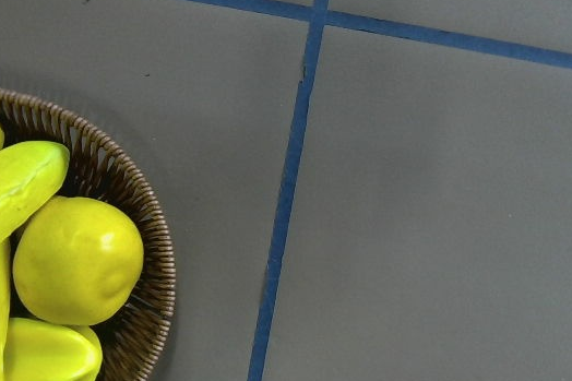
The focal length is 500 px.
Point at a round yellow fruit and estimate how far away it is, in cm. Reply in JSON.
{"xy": [80, 253], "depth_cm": 27.9}
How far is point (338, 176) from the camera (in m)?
0.353
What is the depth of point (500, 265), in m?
0.357
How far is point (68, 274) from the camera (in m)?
0.278
